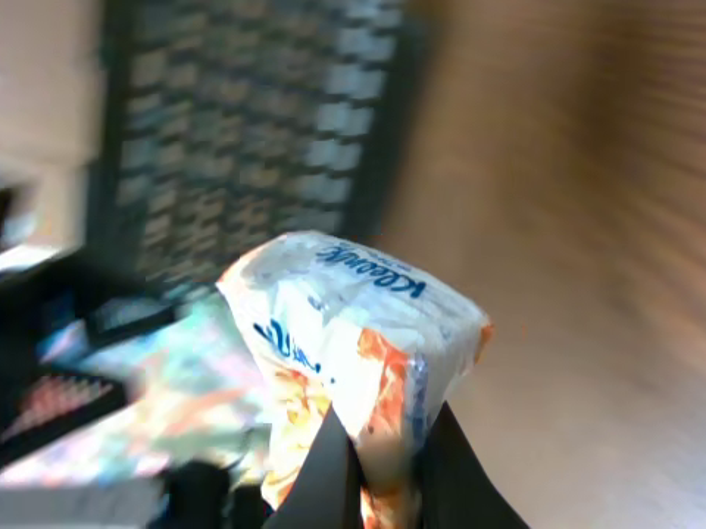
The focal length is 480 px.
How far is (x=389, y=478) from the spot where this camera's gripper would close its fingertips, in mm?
20

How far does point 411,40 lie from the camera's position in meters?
0.44

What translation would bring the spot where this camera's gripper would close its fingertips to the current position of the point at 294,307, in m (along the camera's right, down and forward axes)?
(-0.016, -0.026, -0.003)

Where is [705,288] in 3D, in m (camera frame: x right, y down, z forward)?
(0.130, 0.009, 0.169)

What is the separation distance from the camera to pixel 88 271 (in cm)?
30.6

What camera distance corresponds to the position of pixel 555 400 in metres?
0.23

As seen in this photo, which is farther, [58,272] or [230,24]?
[230,24]

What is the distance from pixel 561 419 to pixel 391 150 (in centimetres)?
32.4

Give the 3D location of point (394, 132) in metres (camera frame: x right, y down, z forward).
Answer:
(0.042, -0.131, 0.474)

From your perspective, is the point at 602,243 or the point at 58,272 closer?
the point at 602,243

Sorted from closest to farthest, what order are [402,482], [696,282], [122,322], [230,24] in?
[402,482] < [696,282] < [122,322] < [230,24]

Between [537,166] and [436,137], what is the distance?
16.8cm

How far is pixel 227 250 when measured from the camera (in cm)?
48.1

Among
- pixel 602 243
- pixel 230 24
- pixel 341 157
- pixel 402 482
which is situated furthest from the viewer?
pixel 341 157

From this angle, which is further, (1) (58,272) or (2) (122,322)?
(2) (122,322)

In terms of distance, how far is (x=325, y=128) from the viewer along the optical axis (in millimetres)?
453

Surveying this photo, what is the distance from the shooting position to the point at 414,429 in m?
0.07

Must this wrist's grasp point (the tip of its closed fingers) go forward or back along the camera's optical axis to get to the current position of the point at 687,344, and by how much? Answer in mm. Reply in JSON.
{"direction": "forward", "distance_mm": 77}

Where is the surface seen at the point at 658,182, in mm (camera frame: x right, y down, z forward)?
(131, -35, 197)

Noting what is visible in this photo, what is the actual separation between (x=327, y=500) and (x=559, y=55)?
11.71 inches

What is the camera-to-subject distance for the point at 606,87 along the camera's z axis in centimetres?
23.6

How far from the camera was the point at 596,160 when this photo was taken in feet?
0.77

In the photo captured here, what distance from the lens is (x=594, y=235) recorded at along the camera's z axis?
22.6cm

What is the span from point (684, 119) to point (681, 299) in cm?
7.5

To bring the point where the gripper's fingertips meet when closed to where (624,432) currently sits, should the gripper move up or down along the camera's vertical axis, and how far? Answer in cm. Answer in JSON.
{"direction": "down", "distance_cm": 3.5}

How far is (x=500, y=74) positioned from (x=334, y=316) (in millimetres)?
317

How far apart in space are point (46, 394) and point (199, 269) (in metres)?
0.28
